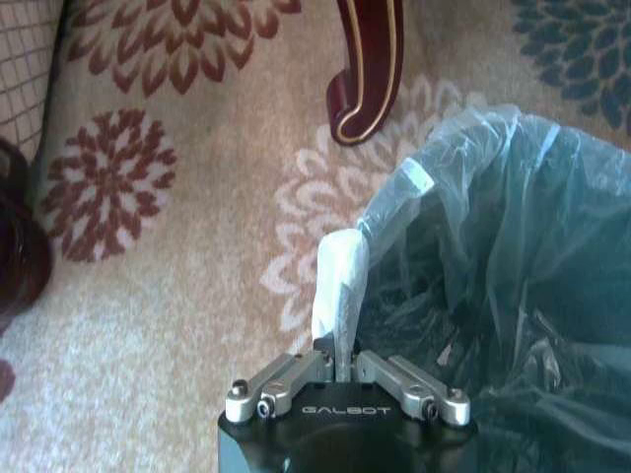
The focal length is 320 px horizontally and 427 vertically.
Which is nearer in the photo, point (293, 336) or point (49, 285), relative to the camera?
point (293, 336)

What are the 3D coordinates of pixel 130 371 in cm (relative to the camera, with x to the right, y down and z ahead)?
(-27.2, 14.0, 45.1)

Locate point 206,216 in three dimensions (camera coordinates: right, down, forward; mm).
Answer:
(-189, -29, 524)

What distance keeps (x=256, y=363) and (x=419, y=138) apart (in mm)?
370

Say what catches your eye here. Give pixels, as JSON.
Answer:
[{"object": "trash bin", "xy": [492, 277]}, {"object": "carved table leg", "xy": [367, 69]}]

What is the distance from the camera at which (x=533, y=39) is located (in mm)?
634

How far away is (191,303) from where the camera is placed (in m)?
0.471

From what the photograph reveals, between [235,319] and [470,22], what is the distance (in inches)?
23.96

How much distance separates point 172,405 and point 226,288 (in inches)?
5.41

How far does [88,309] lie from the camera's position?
489 millimetres

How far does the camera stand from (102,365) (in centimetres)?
45.7

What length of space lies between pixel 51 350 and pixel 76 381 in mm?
61

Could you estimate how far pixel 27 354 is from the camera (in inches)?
18.45

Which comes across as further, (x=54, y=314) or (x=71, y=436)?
(x=54, y=314)

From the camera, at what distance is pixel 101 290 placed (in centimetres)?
50.0

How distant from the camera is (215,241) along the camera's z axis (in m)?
0.505

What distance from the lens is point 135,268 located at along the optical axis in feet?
1.657
